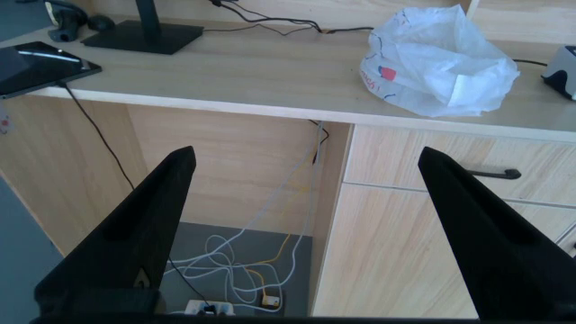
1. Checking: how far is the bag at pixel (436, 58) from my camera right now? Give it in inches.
16.3 inches
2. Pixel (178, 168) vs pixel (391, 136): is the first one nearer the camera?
Yes
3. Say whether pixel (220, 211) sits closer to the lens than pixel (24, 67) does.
No
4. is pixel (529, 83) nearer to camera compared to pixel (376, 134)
No
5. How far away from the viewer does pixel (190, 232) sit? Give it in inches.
53.9 inches
